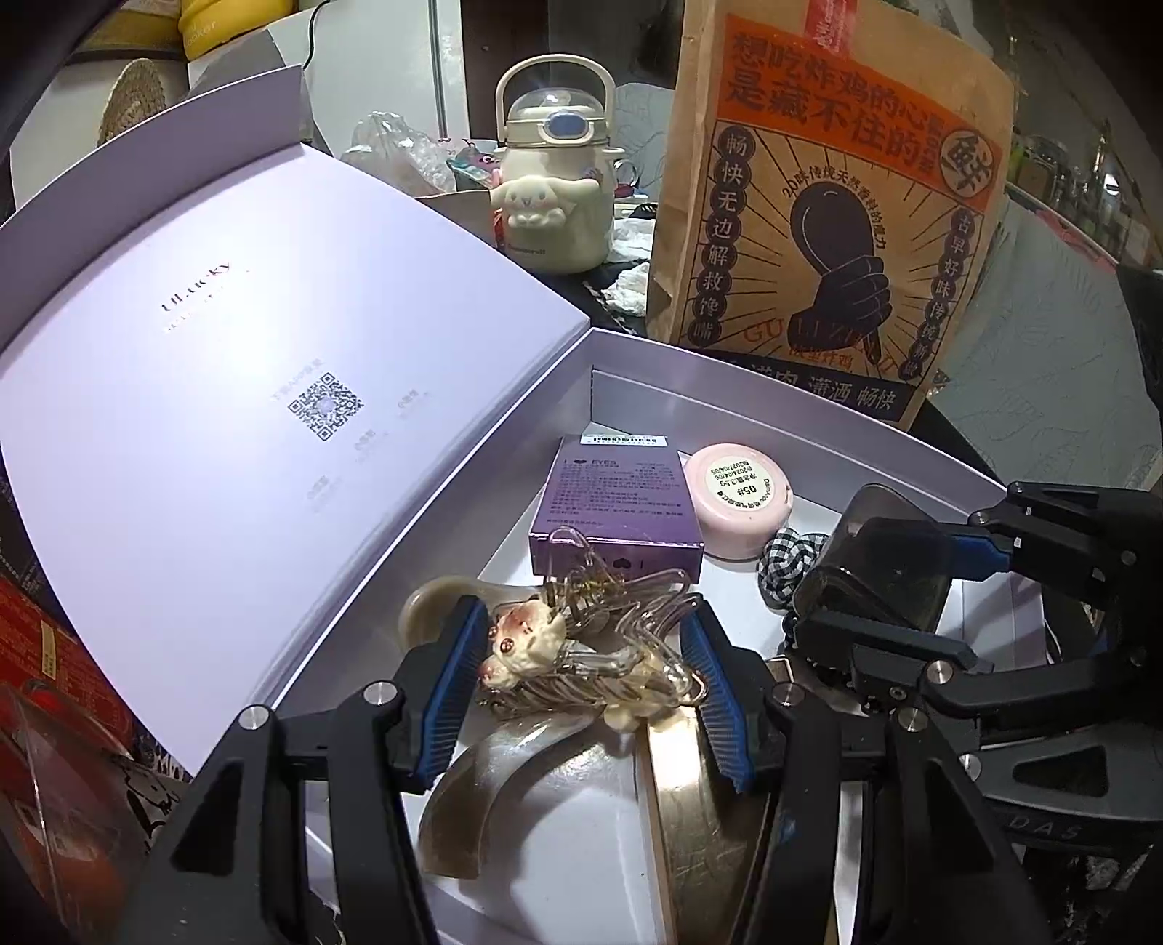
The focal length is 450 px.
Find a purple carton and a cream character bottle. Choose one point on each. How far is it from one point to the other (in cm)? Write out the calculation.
Purple carton: pixel (618, 509), depth ~ 13.9 cm
Cream character bottle: pixel (557, 190), depth ~ 26.7 cm
Difference in the image plane ~ 22.4 cm
Depth difference = 26.7 - 13.9 = 12.8 cm
Straight-line distance = sqrt(difference in the image plane**2 + depth difference**2) = sqrt(22.4**2 + 12.8**2) = 25.8 cm
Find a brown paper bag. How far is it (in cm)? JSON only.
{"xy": [836, 204], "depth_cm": 12.7}
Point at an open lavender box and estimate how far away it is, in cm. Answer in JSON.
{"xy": [727, 379], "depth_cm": 17.5}
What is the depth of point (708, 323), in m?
0.177
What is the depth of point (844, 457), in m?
0.168
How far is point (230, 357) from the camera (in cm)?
11.0
